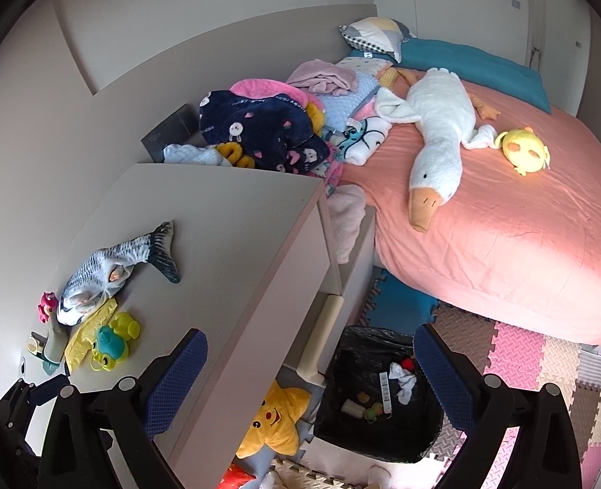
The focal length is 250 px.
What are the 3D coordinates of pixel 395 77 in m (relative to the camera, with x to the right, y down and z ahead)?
(0.514, -0.933, 1.098)

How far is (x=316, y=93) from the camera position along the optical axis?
676 mm

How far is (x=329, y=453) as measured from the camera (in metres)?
0.647

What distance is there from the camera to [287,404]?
742 millimetres

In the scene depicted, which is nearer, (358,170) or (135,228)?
(135,228)

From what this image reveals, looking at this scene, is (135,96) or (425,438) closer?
(135,96)

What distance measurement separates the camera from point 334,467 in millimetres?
610

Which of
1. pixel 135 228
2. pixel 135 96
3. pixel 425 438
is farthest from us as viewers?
pixel 425 438

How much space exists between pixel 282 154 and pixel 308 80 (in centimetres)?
36.2

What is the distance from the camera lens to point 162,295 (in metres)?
0.248

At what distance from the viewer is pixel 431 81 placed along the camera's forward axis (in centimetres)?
71.4

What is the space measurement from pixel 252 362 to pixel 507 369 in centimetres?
98.3

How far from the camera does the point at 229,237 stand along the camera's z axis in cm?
27.4

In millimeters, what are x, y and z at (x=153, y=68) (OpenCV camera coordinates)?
(-369, -446, 433)

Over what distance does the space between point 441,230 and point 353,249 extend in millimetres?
252

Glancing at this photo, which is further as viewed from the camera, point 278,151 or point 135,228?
point 278,151

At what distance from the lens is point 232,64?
0.640 meters

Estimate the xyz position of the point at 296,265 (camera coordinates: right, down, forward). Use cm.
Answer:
(-0.5, 2.5, 29.5)

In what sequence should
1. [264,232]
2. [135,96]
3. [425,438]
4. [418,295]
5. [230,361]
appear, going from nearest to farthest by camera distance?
[230,361]
[264,232]
[135,96]
[425,438]
[418,295]

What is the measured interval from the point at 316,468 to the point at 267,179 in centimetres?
91.7

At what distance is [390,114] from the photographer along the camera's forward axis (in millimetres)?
744

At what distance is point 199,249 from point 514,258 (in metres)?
0.752

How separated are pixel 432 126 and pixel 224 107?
0.602 metres
